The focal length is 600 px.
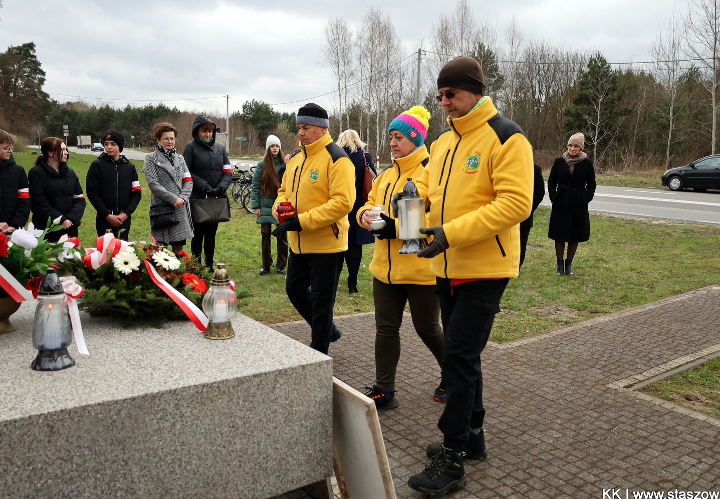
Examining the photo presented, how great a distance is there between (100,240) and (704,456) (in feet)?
12.0

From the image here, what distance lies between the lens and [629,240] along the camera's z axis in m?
12.4

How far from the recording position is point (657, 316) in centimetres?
672

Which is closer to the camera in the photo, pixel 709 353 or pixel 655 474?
pixel 655 474

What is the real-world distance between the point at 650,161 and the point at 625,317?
3454cm

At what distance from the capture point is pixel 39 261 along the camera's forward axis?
3048 mm

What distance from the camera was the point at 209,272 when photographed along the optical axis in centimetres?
384

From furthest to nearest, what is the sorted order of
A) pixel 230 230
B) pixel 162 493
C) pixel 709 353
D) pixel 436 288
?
pixel 230 230 > pixel 709 353 > pixel 436 288 > pixel 162 493

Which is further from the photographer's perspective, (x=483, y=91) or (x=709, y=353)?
(x=709, y=353)

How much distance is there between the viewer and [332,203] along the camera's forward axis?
4.38 meters

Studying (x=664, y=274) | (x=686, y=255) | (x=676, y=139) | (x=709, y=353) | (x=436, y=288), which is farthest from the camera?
(x=676, y=139)

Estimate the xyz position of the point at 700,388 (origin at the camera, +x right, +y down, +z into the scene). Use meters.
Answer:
(2.57, 1.05, 4.63)

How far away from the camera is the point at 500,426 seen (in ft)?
12.9

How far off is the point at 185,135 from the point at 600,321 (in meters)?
70.6

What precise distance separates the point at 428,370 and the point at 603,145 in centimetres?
3930

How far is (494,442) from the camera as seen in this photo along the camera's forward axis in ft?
12.2

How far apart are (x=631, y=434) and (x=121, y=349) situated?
10.1 ft

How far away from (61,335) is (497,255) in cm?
205

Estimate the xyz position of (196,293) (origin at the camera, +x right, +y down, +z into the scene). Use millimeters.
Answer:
(-908, 242, 3340)

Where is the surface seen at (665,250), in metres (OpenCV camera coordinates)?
(5.59, 0.02, 11.15)

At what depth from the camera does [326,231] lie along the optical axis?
4488 mm

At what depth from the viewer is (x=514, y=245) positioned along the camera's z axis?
3.17m

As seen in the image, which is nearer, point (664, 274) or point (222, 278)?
point (222, 278)
